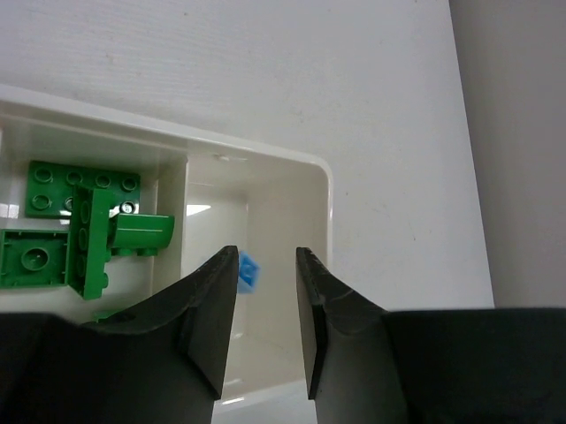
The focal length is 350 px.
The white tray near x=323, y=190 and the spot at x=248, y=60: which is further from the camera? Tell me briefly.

That would be the spot at x=248, y=60.

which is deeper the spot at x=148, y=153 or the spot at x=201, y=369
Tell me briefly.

Looks like the spot at x=148, y=153.

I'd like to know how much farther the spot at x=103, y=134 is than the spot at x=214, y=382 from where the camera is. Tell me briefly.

My estimate is 0.056 m.

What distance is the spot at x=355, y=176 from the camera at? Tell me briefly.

The spot at x=355, y=176 sits about 0.377 m away.

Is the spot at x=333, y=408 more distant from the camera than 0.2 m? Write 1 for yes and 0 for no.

0

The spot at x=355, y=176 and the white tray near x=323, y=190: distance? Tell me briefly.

Around 0.160 m, point to point.

